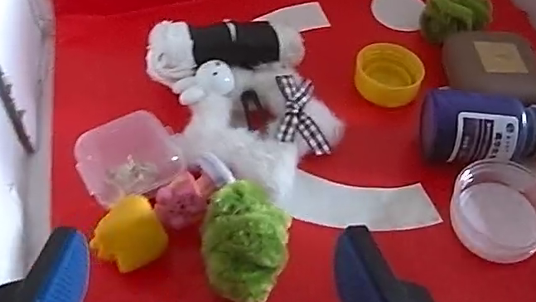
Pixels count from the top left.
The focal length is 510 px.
<question>Before I pick it up, is the green pom-pom at (x=243, y=240) wider than 1 cm? Reply YES or NO.</question>
<answer>YES</answer>
<question>For the purple bottle at (x=464, y=127) and the green pom-pom at (x=243, y=240), which is farther from the camera?</question>
<answer>It's the purple bottle.</answer>
<question>Work out how far the yellow toy at (x=127, y=236) is from the camera's viewpoint.</question>
<answer>I'd say 15.0 cm.</answer>
